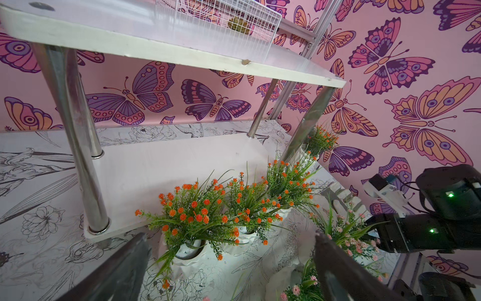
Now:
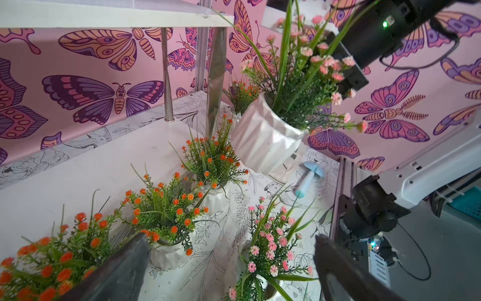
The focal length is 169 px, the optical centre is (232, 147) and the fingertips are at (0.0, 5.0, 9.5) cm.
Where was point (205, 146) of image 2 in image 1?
[286, 170]
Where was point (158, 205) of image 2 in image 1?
[250, 197]
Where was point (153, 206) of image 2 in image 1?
[247, 196]
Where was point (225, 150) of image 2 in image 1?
[300, 180]
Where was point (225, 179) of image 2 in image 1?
[297, 203]
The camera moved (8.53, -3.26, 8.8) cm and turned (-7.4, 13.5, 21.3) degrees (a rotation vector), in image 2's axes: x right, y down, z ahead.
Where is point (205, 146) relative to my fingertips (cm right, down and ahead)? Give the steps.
Match in image 1: (286, 170)
Lens distortion: small
Without the rotation = (286, 170) rotated by (7.4, -13.5, -21.3) degrees = (246, 135)
Disparity in x = 246 - 205 = 41 px
Pixels from centre = 246 - 232 = 14 px
Depth = (focal length * move right - pixels from centre * move ahead) / disparity = (169 * 8.53 - 14 * 8.8) / 41 = (1441.57 - 123.2) / 41 = 1318.37 / 41 = 32.2 cm
Right of the camera = (x - centre x) * depth / focal length = (205 - 232) * 32.2 / 169 = -5.1 cm
Down from the camera = (y - centre y) * depth / focal length = (146 - 147) * 32.2 / 169 = -0.2 cm
Offset = (right, down, depth) - fingertips = (-5.1, -0.2, 32.2) - (0.0, 5.0, 9.5) = (-5.1, -5.2, 22.7) cm
Is that point where the fingertips would close? no
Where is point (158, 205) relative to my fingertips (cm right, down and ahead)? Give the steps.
Match in image 1: (250, 197)
Lens distortion: small
Without the rotation = (250, 197) rotated by (7.4, -13.5, -21.3) degrees = (223, 172)
Disparity in x = 223 - 158 = 65 px
Pixels from centre = 223 - 232 = -9 px
Depth = (focal length * move right - pixels from centre * move ahead) / disparity = (169 * 8.53 - (-9) * 8.8) / 65 = (1441.57 - (-79.2)) / 65 = 1520.77 / 65 = 23.4 cm
Right of the camera: about -10.3 cm
Down from the camera: about 7.5 cm
Offset = (right, down, depth) - fingertips = (-10.3, 7.5, 23.4) - (0.0, 5.0, 9.5) = (-10.3, 2.5, 13.9) cm
Is that point where the fingertips would close? no
